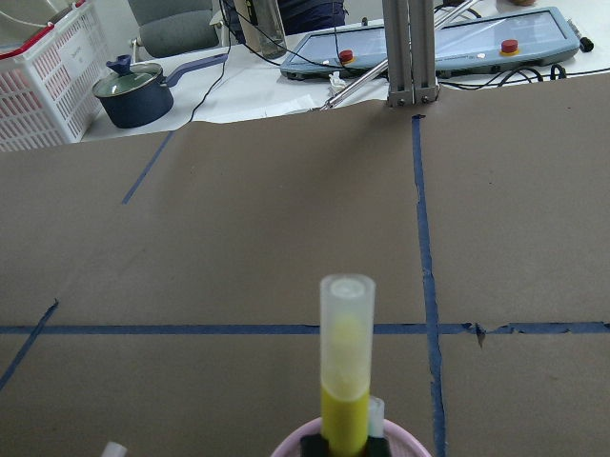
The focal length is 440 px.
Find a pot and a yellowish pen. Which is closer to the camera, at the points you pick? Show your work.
Pot: at (134, 94), depth ≈ 98.6 cm
Yellowish pen: at (346, 294), depth ≈ 14.4 cm
Compare the depths: 14.4 < 98.6
Answer: yellowish pen
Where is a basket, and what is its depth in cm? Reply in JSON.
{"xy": [50, 107], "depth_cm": 93.2}
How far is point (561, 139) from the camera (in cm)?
50.8
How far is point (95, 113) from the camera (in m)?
1.111
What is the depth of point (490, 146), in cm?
52.7
